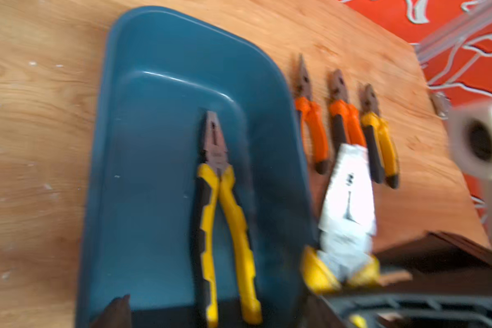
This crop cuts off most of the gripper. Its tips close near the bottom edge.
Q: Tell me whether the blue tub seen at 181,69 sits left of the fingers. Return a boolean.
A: True
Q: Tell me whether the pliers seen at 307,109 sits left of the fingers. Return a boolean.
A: False
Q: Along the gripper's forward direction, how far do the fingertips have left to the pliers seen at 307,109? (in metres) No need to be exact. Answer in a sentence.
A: Along the tool axis, the pliers seen at 307,109 sits beyond the tool tip by 0.27 metres.
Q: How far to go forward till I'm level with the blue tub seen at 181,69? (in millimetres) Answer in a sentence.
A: Projected onto the approach axis, the distance from the fingertips to the blue tub seen at 181,69 comes to 211 millimetres.
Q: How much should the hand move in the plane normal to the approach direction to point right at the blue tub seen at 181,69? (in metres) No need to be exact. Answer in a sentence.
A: To line the gripper up with the blue tub seen at 181,69 in its own frame, it should move 0.03 metres to the left and 0.03 metres up.
